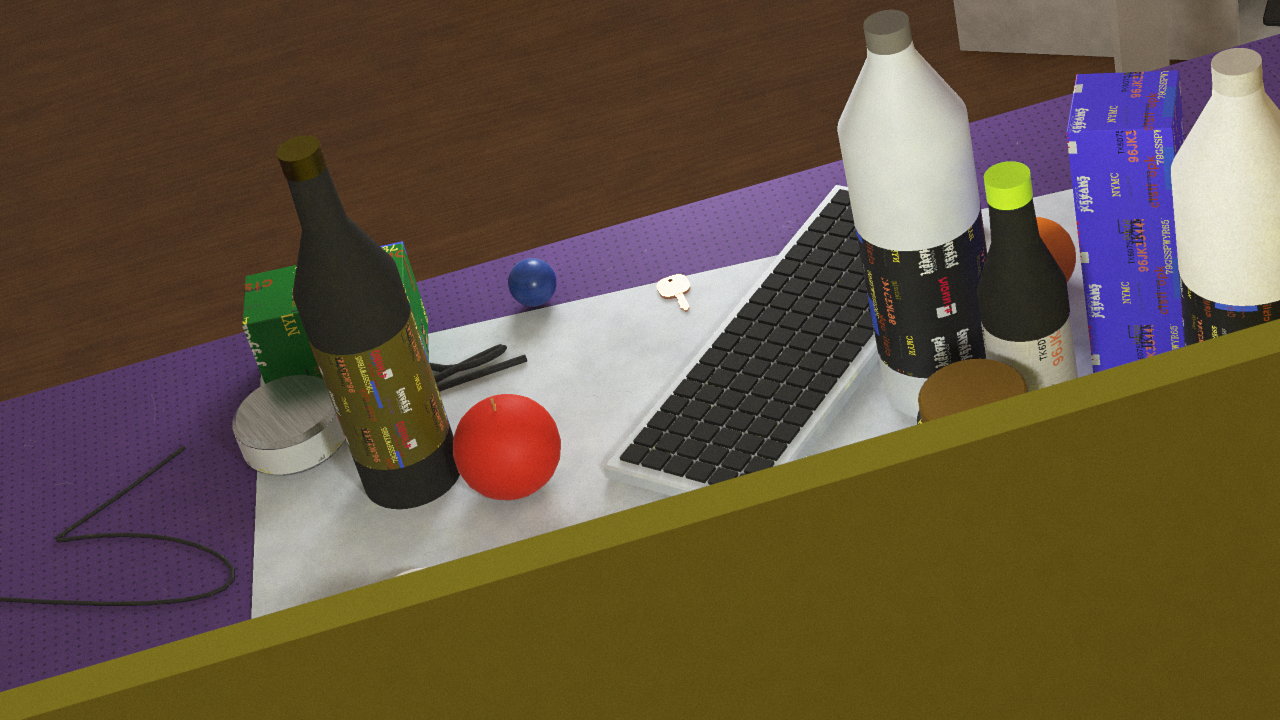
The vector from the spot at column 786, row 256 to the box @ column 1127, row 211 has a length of 0.3 metres.
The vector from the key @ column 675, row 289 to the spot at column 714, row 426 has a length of 0.2 metres.
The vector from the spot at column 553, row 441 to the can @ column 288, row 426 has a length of 0.2 metres.
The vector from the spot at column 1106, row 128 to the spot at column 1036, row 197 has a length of 0.3 metres.
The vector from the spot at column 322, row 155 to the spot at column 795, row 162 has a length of 1.8 metres.
